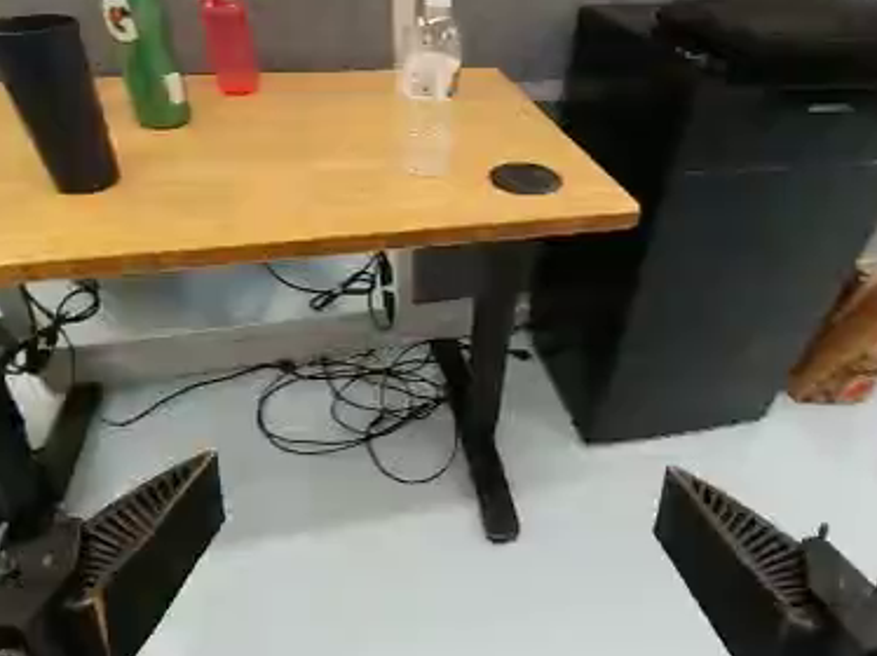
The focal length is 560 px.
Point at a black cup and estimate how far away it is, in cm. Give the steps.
Pixel: (38, 57)
Edge pixels: (22, 116), (92, 83)
Apparent size = √((92 − 22)² + (116 − 83)²) = 77 px
Real size ≈ 7.9 cm
Depth = focal length × real size / apparent size = 560 × 7.9 / 77 = 57.5 cm
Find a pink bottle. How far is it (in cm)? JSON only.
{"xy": [226, 26], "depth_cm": 85.5}
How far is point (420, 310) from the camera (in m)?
1.460
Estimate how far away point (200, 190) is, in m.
0.658
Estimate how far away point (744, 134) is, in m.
0.832
